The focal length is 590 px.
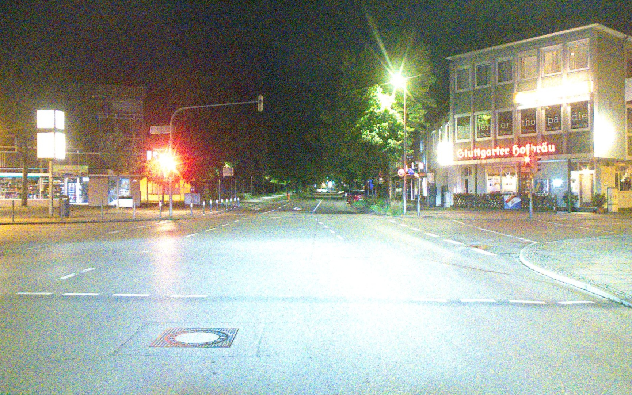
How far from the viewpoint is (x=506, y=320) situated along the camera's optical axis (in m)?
7.08

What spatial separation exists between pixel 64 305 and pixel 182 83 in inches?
2132

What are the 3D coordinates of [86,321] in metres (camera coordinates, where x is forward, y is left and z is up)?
(6.74, 2.61, -1.34)

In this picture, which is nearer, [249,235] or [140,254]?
[140,254]

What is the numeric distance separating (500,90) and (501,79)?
86 cm

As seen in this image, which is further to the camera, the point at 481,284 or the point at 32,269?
the point at 32,269

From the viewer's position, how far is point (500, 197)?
37.8 m

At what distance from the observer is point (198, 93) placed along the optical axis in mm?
58013

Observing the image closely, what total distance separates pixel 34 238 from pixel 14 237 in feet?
3.20

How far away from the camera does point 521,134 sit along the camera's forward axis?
121ft

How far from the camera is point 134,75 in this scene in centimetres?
5817

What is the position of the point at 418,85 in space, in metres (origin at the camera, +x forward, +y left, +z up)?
(39.26, -6.85, 7.15)

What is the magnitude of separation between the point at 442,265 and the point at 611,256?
3.96 m

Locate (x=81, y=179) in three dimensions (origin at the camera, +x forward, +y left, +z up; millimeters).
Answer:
(52412, 20806, 1539)

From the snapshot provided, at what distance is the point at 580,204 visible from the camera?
119 feet

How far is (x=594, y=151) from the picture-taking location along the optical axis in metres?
33.0

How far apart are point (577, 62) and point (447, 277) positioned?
94.3 ft

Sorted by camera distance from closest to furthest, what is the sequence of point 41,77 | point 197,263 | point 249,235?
1. point 197,263
2. point 249,235
3. point 41,77

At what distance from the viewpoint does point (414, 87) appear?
129ft

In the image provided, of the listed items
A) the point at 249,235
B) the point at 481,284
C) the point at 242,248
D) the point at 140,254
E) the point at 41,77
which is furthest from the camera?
the point at 41,77

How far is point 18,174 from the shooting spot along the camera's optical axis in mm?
49694

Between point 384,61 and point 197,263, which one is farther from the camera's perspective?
point 384,61

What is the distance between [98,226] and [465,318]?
2091 centimetres
